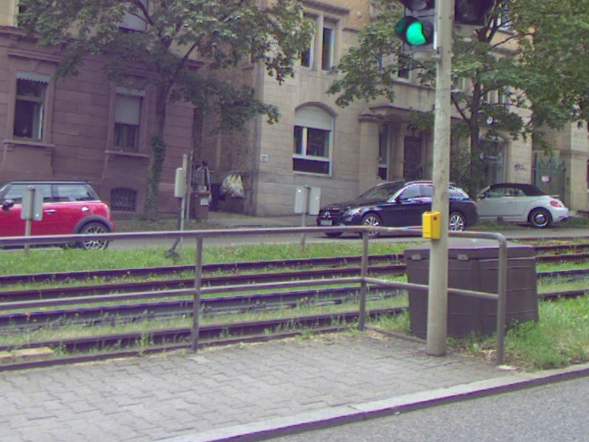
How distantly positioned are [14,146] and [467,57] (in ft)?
44.6

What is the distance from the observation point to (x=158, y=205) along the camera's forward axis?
25.9 m

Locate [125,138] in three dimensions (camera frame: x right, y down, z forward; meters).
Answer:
(-5.49, -2.58, 25.55)

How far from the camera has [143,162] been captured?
21.9 metres

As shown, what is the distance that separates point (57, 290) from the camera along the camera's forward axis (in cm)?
958

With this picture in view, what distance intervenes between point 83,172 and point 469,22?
19.2 meters

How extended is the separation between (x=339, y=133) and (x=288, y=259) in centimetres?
1792

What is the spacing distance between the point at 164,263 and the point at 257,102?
465 inches

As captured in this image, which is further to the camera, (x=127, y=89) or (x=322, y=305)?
(x=127, y=89)

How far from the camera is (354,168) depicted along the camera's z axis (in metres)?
31.7

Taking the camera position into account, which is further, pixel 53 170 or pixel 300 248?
pixel 53 170

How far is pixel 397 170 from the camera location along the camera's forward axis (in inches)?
1297

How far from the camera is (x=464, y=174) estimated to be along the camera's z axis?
1062 inches

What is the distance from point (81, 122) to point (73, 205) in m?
10.2

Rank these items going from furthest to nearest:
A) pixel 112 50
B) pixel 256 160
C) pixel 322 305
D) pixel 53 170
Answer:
pixel 256 160, pixel 53 170, pixel 112 50, pixel 322 305

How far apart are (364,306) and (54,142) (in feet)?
56.2

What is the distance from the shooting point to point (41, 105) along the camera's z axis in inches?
909

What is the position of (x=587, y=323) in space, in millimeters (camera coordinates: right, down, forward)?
(2371, 790, 7236)

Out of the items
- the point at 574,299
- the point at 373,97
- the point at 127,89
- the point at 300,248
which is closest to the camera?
the point at 574,299

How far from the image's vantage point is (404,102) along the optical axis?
2956 cm

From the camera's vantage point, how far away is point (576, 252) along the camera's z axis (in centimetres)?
1607

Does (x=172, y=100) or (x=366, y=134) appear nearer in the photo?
(x=172, y=100)

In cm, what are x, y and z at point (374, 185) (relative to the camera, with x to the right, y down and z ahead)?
(300, -137, 3196)
